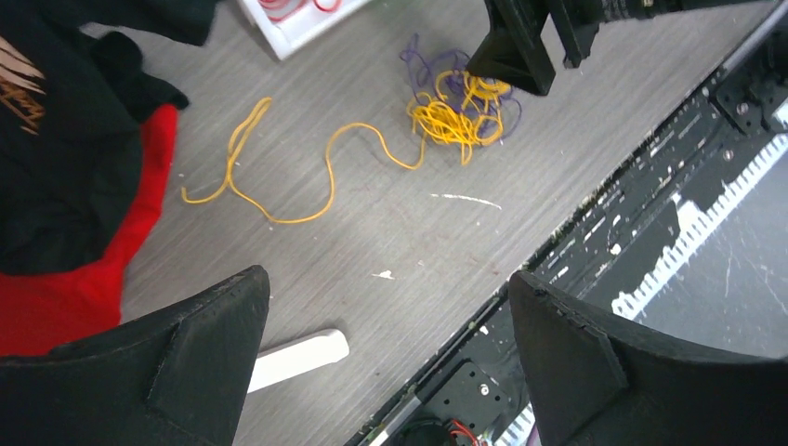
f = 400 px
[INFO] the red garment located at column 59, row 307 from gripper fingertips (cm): 33.2
